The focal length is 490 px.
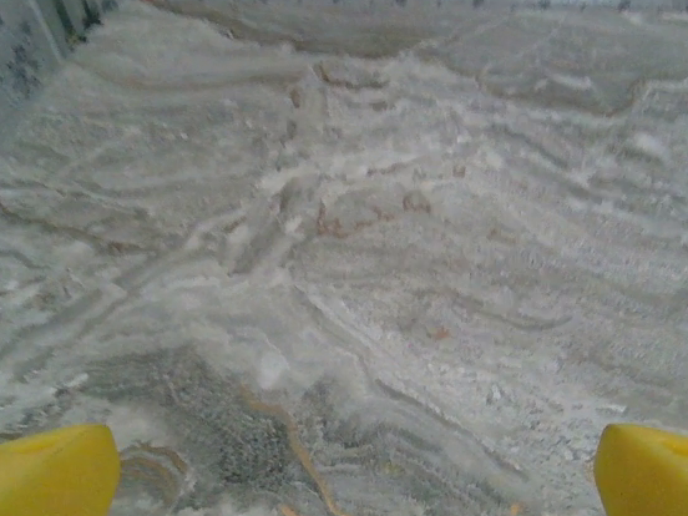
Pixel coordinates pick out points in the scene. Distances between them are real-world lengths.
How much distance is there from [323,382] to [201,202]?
11.6 cm

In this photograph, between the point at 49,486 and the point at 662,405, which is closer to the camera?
the point at 49,486

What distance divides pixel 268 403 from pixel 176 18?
330 mm

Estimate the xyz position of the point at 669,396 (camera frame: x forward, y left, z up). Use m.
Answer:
(0.174, -0.119, -0.051)

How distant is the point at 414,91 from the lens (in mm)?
306

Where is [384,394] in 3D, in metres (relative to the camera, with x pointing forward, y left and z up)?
(0.178, -0.015, -0.050)

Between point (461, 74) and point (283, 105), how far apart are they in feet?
0.387

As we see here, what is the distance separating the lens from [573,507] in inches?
5.95

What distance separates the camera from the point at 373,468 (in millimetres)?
161

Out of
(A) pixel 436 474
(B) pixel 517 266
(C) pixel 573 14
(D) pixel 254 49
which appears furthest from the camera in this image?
(C) pixel 573 14

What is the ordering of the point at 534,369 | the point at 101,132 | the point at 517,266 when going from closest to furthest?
1. the point at 534,369
2. the point at 517,266
3. the point at 101,132

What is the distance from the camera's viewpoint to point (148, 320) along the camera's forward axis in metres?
0.200

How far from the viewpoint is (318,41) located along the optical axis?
1.152ft

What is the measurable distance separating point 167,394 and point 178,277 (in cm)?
5.5

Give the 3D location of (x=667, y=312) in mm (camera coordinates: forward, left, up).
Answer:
(197, -133, -22)

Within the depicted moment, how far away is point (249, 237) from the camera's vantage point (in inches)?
9.01

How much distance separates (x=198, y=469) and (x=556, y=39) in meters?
0.355

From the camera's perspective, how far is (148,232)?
232 mm

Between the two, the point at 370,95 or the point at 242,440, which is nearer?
the point at 242,440

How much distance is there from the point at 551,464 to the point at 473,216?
0.382 ft

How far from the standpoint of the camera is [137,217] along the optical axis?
0.239 metres

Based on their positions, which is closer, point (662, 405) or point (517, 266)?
point (662, 405)

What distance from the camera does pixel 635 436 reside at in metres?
0.081
